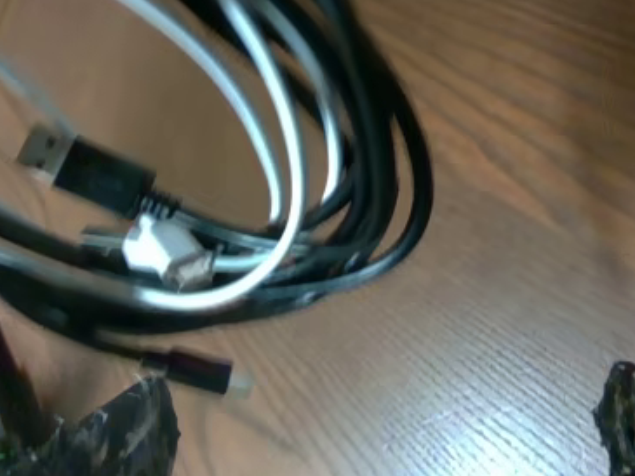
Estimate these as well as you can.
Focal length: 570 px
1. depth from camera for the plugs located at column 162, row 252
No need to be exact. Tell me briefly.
Close to 146 mm.
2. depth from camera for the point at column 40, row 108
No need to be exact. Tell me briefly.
Close to 676 mm.
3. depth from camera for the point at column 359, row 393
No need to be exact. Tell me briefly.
Close to 306 mm.
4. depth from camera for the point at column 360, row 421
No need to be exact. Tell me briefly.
Close to 303 mm.
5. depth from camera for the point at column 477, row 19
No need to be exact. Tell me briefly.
Close to 290 mm.
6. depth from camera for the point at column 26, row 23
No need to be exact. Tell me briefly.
Close to 758 mm.
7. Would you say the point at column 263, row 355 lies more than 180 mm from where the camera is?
Yes
